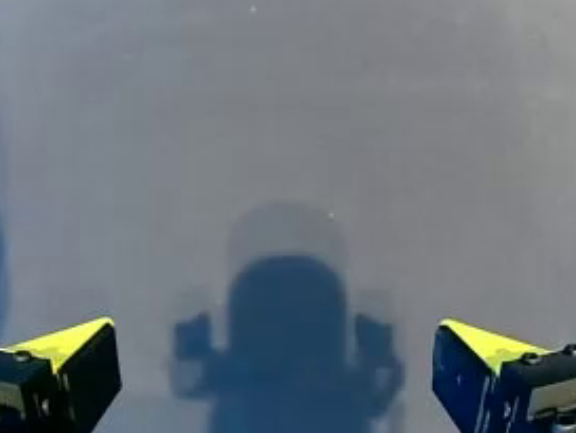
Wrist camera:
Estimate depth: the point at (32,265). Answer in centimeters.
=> 26.1
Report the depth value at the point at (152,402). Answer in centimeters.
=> 25.5
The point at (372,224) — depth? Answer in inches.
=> 10.2
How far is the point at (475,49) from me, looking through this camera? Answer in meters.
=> 0.265
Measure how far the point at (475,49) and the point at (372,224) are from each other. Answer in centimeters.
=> 13.9
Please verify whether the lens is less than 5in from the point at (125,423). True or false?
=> false
